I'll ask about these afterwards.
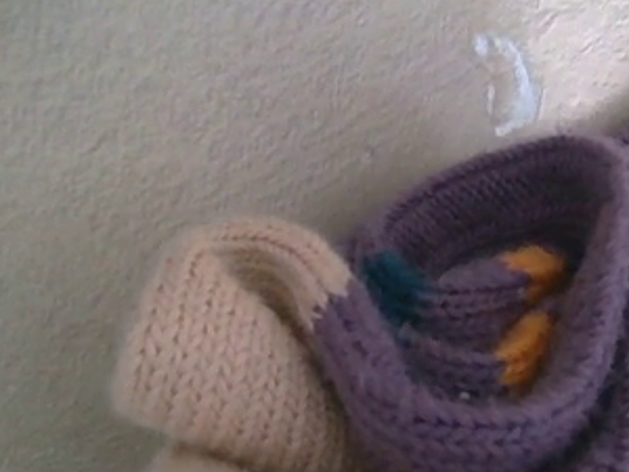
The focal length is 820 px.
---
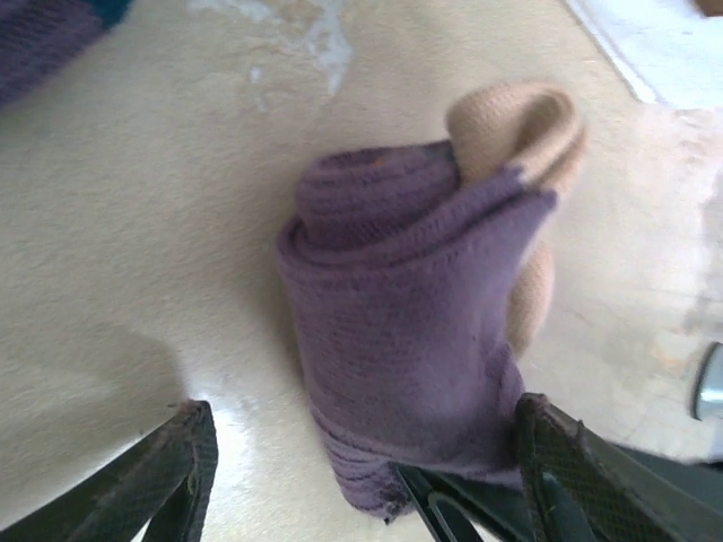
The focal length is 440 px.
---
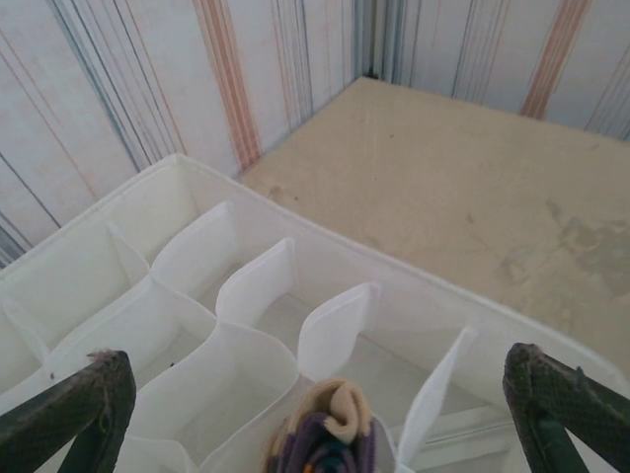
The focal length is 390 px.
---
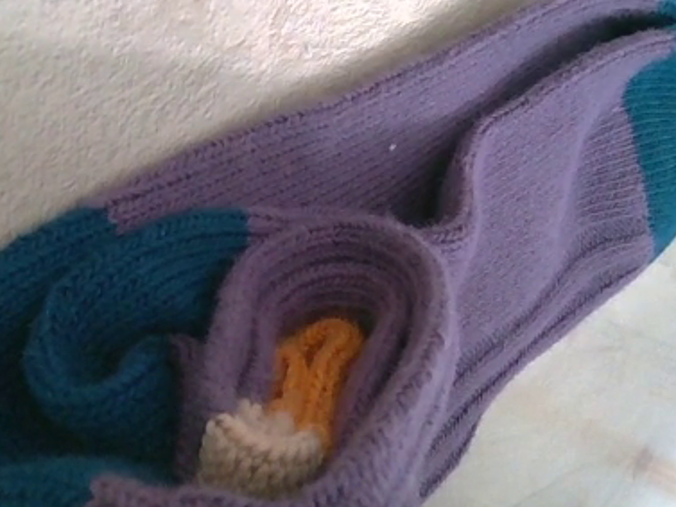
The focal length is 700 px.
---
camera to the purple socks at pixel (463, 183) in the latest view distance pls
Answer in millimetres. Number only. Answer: 113
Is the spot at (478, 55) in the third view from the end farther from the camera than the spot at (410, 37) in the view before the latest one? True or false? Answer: false
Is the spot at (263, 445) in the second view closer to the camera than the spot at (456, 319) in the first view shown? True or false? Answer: false
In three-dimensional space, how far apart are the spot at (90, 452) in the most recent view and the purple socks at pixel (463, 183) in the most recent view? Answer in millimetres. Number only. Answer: 68
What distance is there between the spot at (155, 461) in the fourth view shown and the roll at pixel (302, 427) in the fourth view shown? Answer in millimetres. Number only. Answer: 17
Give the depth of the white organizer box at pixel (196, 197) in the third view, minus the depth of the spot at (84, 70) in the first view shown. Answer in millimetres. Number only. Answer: 235
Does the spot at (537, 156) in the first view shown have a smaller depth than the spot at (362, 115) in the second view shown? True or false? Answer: true
